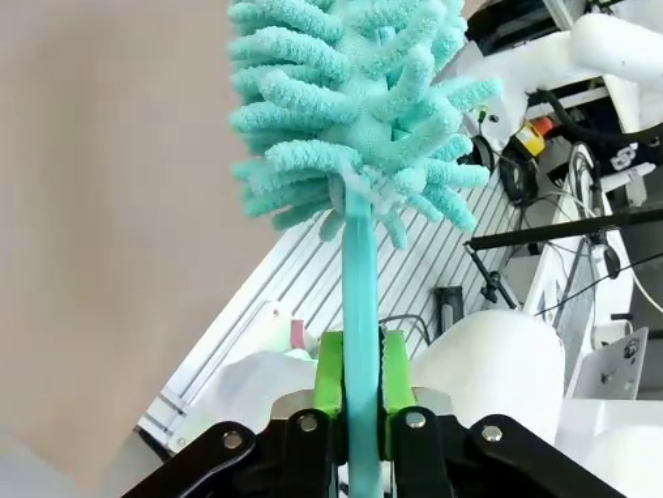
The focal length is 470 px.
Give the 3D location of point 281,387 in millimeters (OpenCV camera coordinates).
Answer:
(-60, 161, 531)

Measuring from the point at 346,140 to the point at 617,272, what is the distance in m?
1.572

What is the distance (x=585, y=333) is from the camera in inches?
45.35

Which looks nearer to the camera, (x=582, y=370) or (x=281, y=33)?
(x=281, y=33)

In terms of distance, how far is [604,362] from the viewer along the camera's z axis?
102.2cm

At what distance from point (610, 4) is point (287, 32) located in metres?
2.896

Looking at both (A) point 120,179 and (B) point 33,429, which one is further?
(A) point 120,179

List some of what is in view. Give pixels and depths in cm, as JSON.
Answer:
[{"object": "teal fluffy duster", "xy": [343, 71], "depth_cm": 11.7}]

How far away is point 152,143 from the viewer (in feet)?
1.347

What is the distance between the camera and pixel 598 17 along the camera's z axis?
0.726m

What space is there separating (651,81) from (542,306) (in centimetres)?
57.3

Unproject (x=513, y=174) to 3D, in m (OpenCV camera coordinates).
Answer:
(0.476, -0.196, 1.163)

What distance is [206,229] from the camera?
0.438 metres

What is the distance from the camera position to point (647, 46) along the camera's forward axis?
682 millimetres

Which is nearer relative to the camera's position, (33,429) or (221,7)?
(33,429)

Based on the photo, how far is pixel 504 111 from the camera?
39.90 inches

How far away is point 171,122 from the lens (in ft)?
1.394

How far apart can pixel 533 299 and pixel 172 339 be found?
86.6 centimetres
